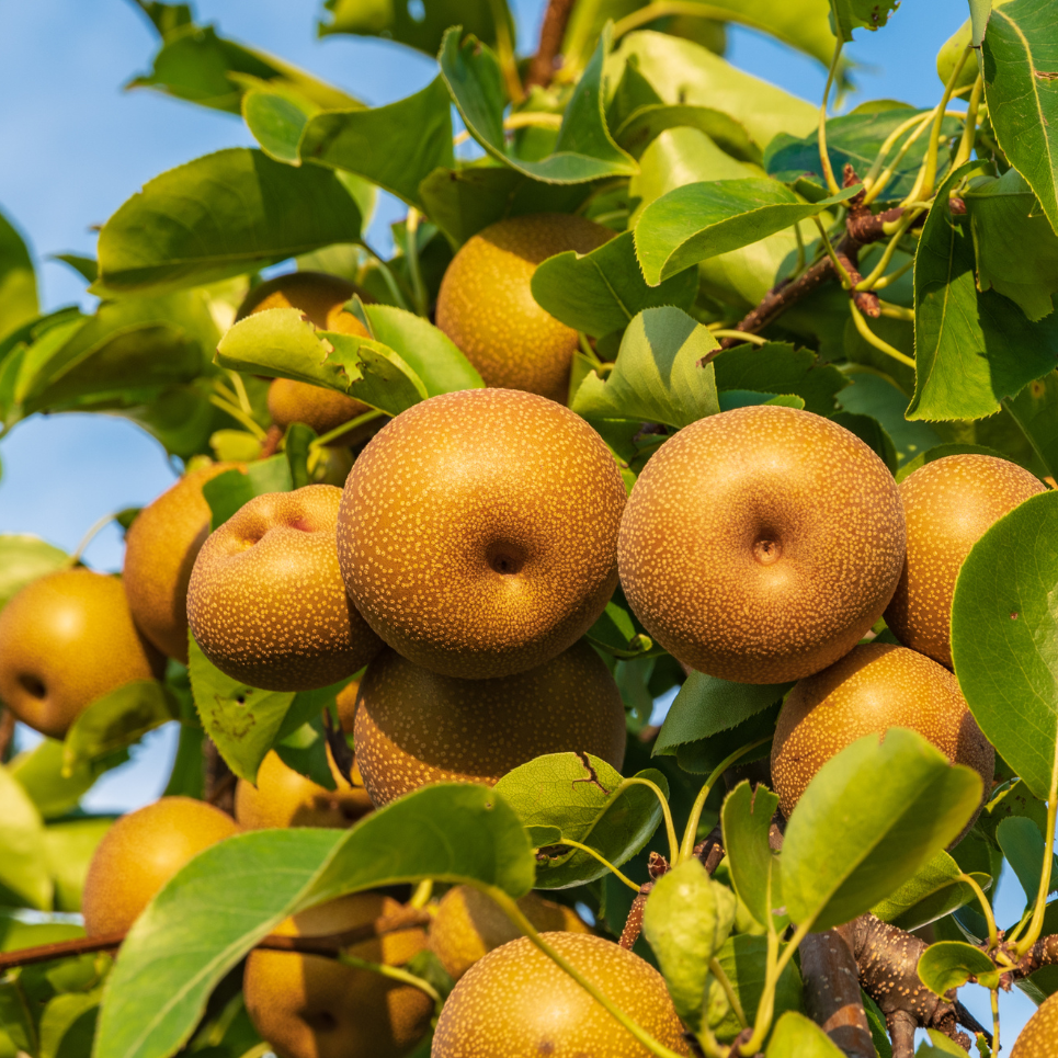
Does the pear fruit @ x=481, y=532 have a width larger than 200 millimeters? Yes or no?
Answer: No
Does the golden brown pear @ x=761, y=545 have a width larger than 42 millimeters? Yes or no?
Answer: Yes
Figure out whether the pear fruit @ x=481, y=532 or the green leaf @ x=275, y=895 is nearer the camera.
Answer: The green leaf
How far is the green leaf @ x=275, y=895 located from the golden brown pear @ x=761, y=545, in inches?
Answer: 7.3 inches
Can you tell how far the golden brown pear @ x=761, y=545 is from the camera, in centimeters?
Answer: 55.6 centimeters
